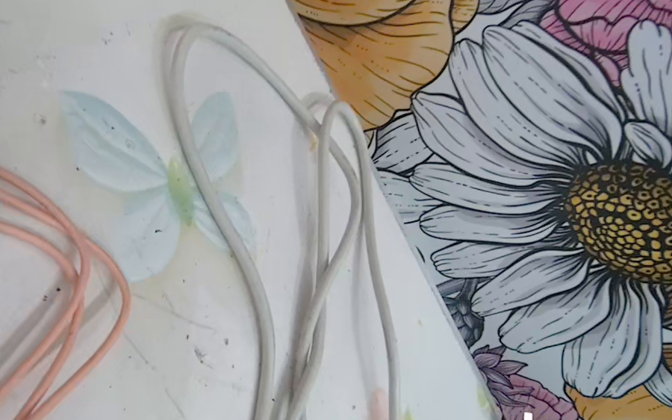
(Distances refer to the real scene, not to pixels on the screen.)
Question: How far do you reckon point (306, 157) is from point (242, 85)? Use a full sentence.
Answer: The distance of point (306, 157) from point (242, 85) is about 0.061m.

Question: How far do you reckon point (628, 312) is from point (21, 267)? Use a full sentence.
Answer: The distance of point (628, 312) from point (21, 267) is about 0.448m.

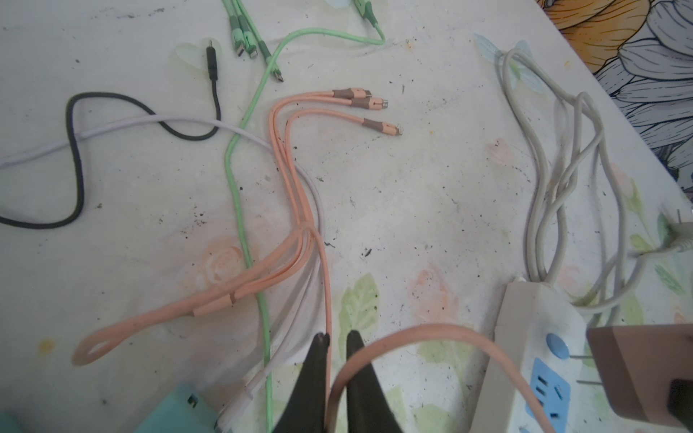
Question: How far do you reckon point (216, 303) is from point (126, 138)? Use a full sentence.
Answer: The distance of point (216, 303) from point (126, 138) is about 0.118m.

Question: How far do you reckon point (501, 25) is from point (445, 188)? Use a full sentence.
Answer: The distance of point (501, 25) from point (445, 188) is about 0.283m.

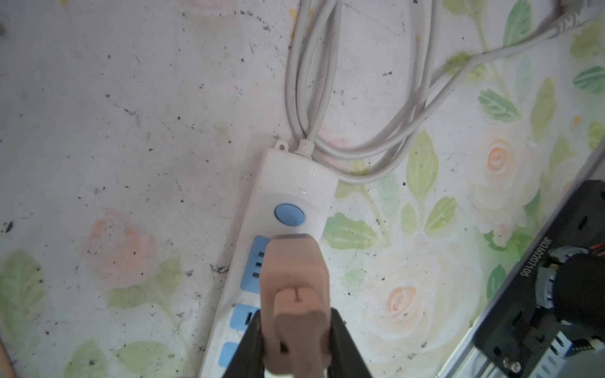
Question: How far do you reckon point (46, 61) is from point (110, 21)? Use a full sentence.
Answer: The distance of point (46, 61) from point (110, 21) is about 0.044m.

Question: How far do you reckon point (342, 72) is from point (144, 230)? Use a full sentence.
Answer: The distance of point (342, 72) from point (144, 230) is about 0.181m.

